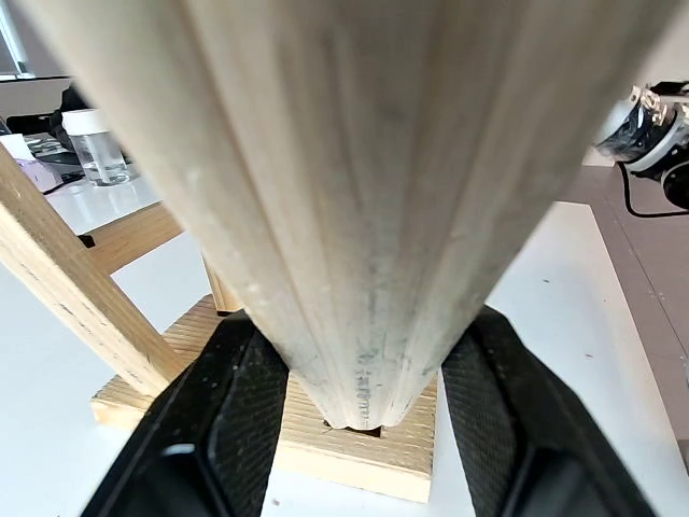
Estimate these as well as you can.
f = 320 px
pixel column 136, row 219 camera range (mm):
195
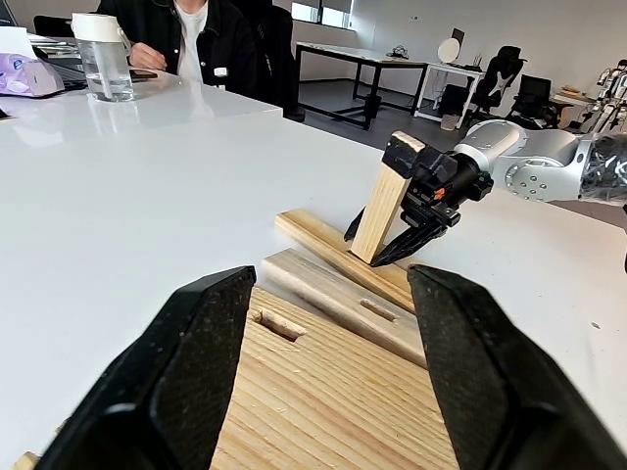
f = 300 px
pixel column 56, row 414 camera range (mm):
164
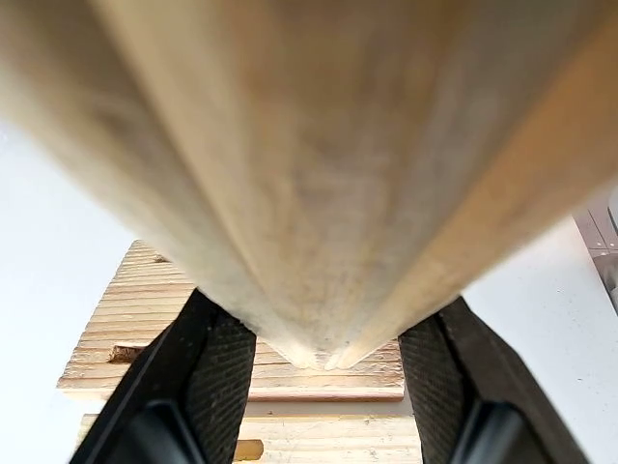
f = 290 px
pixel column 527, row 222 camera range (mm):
45
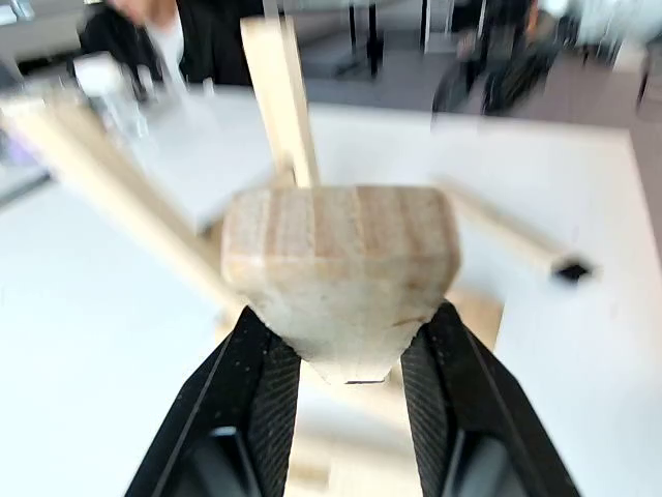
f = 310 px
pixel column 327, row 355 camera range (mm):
83
